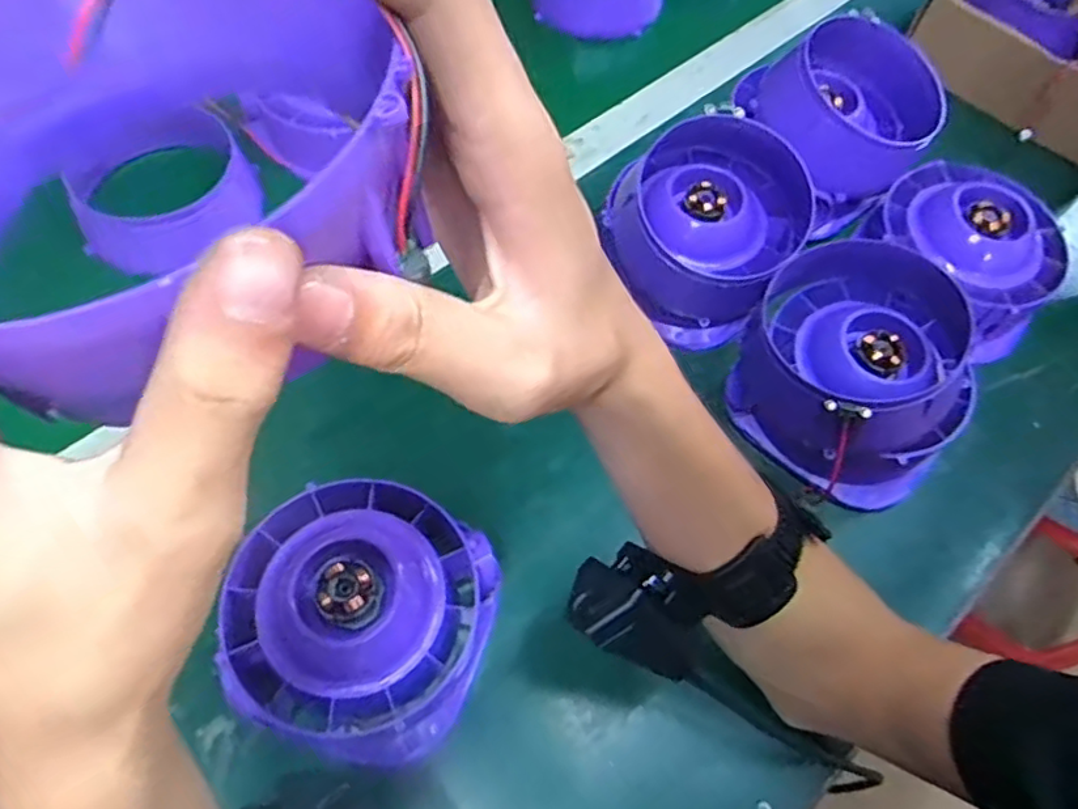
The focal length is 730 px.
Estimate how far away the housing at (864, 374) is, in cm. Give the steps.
Opposite edges: (931, 261), (789, 474)
True size ≈ 16.0 cm
Size in pixels = √((931 − 789)² + (474 − 261)²) = 256 px
Distance = focal length × true size ÷ size in pixels = 730 × 16.0 ÷ 256 = 45.6 cm
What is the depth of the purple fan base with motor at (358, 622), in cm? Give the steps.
Opposite edges: (216, 621), (493, 621)
True size ≈ 14.7 cm
Size in pixels = 493 − 216 = 277 px
Distance = focal length × true size ÷ size in pixels = 730 × 14.7 ÷ 277 = 38.7 cm
